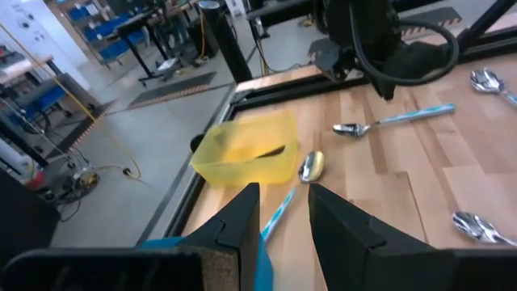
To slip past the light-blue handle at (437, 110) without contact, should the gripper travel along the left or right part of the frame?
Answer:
left
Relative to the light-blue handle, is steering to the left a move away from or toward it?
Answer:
away from
